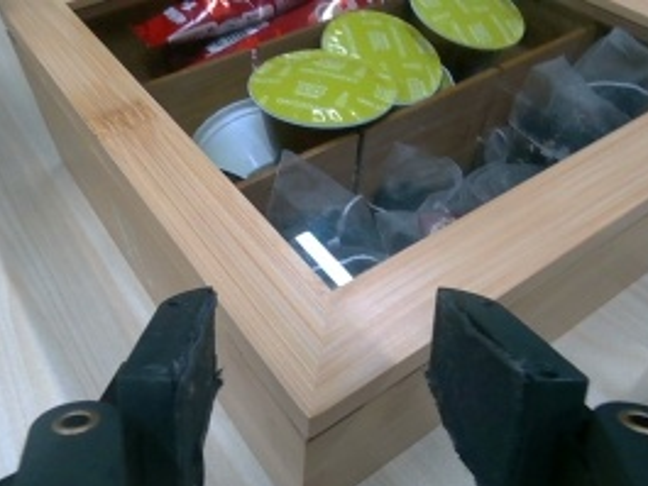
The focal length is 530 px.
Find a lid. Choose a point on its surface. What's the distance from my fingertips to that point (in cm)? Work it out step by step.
Where the fingertips would meet: at (320, 323), depth ≈ 11.2 cm
Lid: at (311, 86), depth ≈ 18.8 cm
Ahead = object depth − fingertip depth = 18.8 − 11.2 = 7.6 cm
Right of the fingertips ≈ 0.3 cm
Down from the fingertips ≈ -8.0 cm
Straight-line distance = √(ahead² + right² + down²) = √(7.6² + 0.3² + (-8.0)²) = 11.0 cm
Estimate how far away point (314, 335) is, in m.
0.119
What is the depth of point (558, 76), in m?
0.192
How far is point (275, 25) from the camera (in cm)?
23.7
